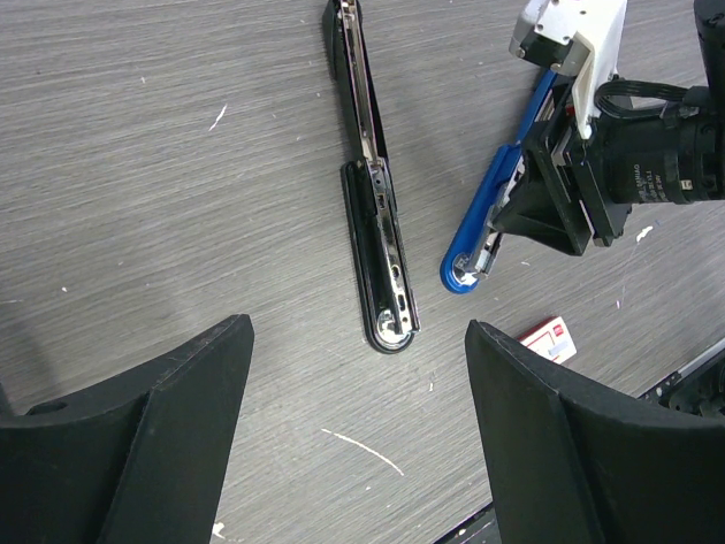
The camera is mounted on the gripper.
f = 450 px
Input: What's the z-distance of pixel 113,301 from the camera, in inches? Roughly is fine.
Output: It's about 12in away.
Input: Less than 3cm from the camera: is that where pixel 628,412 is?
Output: No.
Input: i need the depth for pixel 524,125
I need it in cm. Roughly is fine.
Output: It's 43cm away.
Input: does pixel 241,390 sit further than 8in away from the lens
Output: No.
